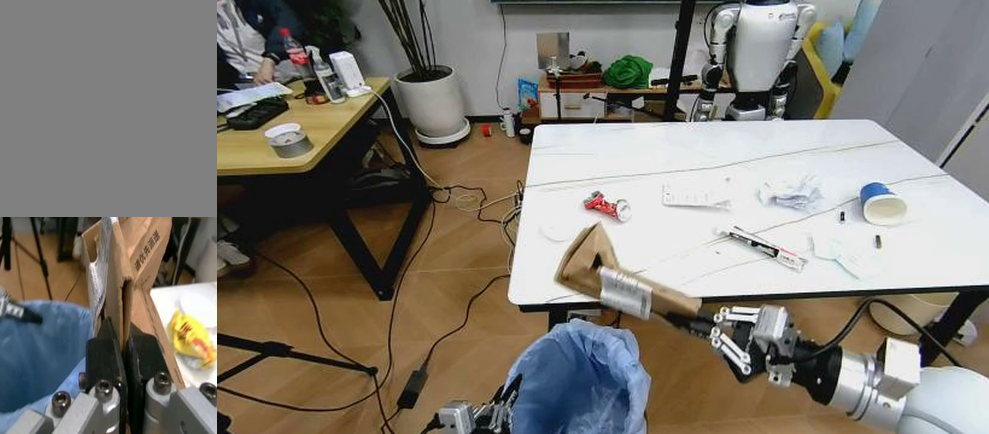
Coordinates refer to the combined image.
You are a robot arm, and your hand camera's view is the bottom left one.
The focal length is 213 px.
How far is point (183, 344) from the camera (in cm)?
38.6
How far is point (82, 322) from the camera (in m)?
0.354
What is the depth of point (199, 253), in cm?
274.3
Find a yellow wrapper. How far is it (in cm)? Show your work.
Position in the image: (191, 340)
Opposite edges: (182, 354), (202, 325)
Size in pixels = √((202 − 182)² + (354 − 325)²) = 35 px
Physical size ≈ 6.3 cm
Distance from the camera = focal length × physical size / size in pixels = 213 × 6.3 / 35 = 38.3 cm
